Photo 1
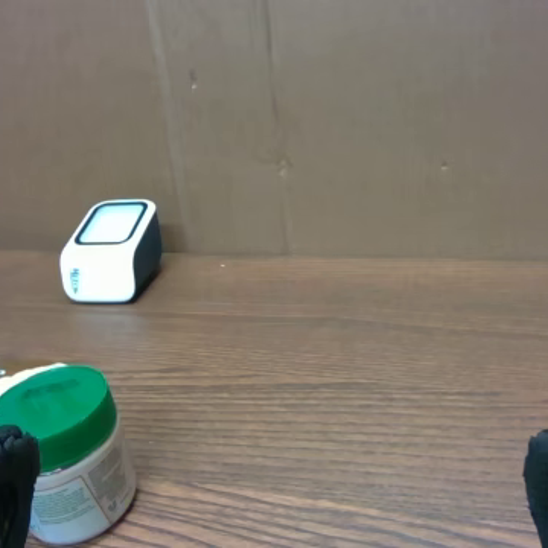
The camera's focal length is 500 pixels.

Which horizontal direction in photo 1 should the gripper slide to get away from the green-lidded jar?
Right

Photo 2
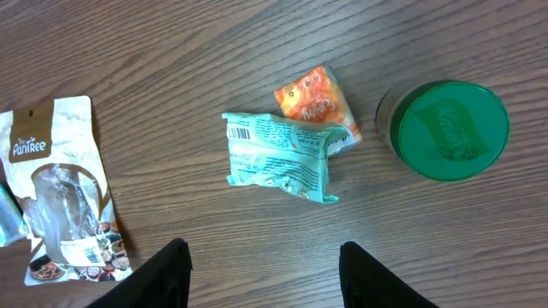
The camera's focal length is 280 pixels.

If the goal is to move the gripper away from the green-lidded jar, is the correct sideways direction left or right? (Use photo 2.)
Left

